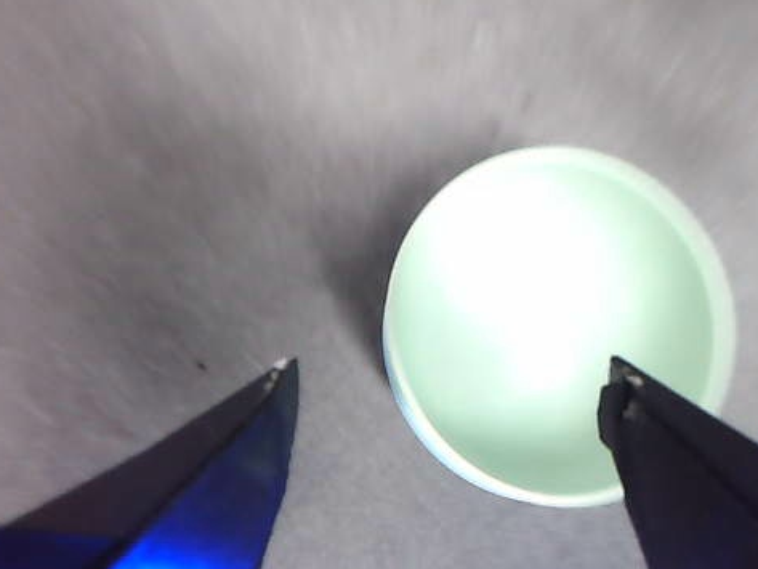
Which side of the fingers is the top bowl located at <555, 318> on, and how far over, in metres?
0.051 m to the right

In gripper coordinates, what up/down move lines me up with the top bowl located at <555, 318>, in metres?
0.093 m down

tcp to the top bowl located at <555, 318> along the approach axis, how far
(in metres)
around 0.210 m

